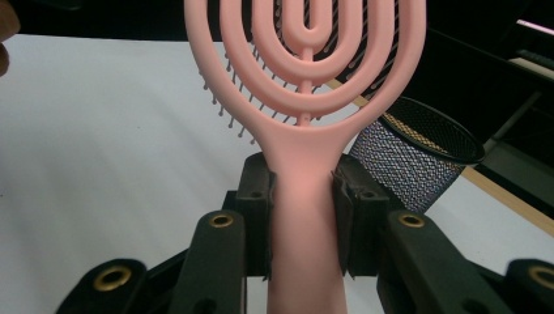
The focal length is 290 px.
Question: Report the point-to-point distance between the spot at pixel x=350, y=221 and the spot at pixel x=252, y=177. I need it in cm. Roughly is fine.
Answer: Looks like 3 centimeters.

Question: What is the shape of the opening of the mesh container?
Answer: Round

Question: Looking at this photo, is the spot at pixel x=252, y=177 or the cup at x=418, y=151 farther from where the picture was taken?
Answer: the cup at x=418, y=151

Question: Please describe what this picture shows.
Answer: A black gripper holds a pink vented hairbrush above a white surface, with a dark mesh container standing behind it.

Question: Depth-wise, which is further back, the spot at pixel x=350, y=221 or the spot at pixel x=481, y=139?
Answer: The spot at pixel x=481, y=139, by depth.

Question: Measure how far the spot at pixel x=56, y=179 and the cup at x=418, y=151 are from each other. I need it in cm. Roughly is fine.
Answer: Estimated: 25 centimeters.

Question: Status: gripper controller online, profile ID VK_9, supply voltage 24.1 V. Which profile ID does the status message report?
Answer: The reported profile ID is VK_9.

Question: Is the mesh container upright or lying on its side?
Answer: Upright

